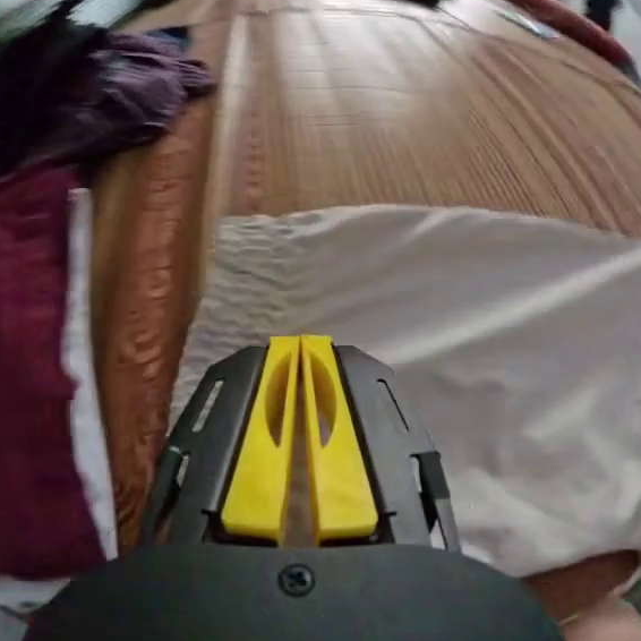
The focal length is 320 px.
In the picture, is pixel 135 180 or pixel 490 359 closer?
pixel 490 359

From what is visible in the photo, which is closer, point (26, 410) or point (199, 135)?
point (26, 410)

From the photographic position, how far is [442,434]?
289mm

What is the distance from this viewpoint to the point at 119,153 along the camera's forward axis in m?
0.505

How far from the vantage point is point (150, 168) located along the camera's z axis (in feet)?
1.606

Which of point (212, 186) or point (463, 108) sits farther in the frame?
point (463, 108)

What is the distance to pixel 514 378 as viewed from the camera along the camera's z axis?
1.045ft

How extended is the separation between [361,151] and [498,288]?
34.9 cm

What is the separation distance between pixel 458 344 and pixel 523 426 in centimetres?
12.2

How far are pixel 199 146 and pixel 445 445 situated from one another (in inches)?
23.77

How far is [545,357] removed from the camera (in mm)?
342

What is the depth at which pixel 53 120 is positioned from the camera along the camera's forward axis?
1.361 ft

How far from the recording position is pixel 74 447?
0.216 meters

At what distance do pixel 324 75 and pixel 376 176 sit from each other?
38.8cm

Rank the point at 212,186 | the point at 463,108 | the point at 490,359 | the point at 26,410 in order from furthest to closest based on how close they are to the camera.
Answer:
1. the point at 463,108
2. the point at 212,186
3. the point at 490,359
4. the point at 26,410

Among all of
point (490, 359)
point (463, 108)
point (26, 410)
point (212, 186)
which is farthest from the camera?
point (463, 108)

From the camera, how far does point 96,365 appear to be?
13.67 inches

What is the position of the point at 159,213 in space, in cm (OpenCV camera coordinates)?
(-25.1, -17.2, 44.8)

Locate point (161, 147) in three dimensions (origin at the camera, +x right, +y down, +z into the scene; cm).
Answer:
(-29.6, -33.5, 51.3)

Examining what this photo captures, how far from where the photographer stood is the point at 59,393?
0.727 ft

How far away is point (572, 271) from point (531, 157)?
373 mm

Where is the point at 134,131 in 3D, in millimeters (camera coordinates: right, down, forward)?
(-340, -360, 476)

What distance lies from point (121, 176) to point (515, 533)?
786mm
